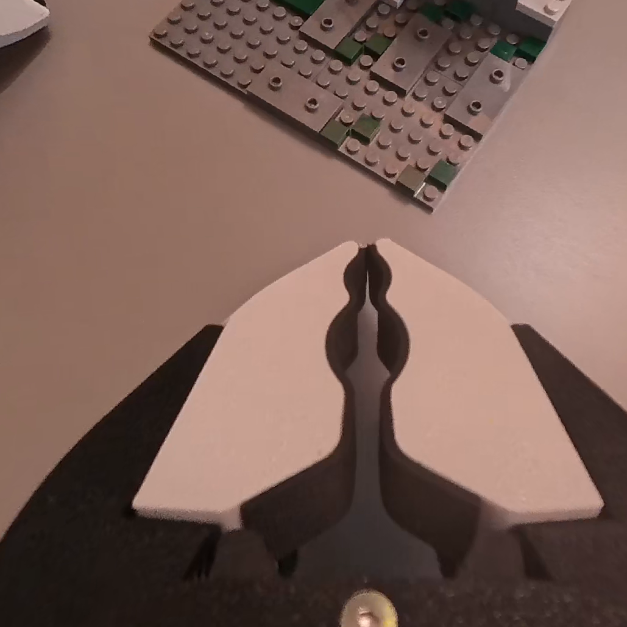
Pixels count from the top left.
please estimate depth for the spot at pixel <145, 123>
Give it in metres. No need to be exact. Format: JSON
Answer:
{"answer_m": 0.18}
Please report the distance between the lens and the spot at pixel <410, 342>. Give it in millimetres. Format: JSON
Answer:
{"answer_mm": 91}
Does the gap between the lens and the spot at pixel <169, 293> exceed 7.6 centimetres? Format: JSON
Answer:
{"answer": true}
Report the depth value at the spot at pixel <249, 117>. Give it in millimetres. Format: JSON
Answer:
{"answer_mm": 180}
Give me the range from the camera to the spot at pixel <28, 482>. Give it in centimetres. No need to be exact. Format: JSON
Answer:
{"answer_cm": 16}
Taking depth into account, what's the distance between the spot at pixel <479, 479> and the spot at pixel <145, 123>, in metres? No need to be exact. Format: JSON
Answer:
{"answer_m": 0.17}
